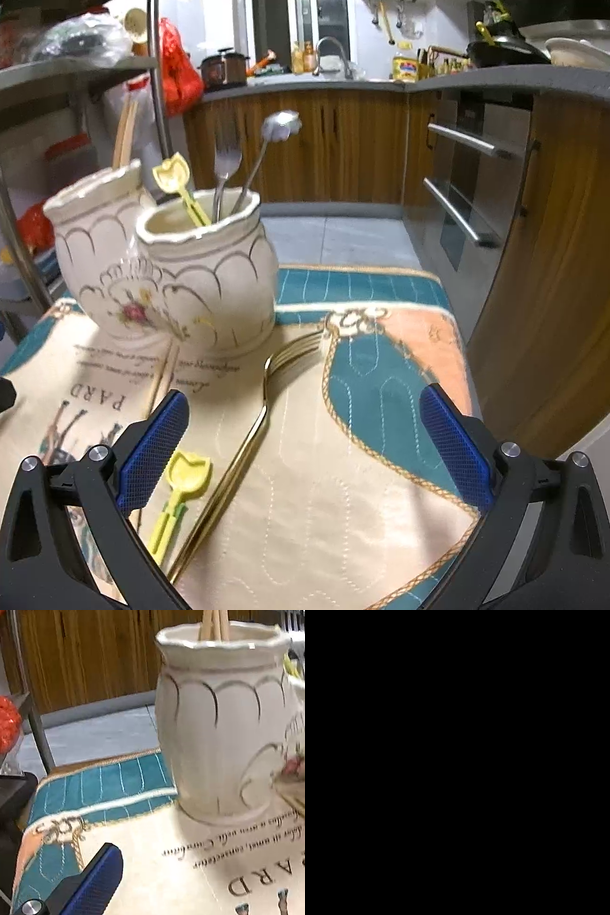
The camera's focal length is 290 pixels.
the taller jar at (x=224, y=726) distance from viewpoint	6 in
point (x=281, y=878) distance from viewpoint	6 in
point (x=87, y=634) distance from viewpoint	55 in
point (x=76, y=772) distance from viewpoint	11 in
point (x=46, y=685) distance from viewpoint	59 in
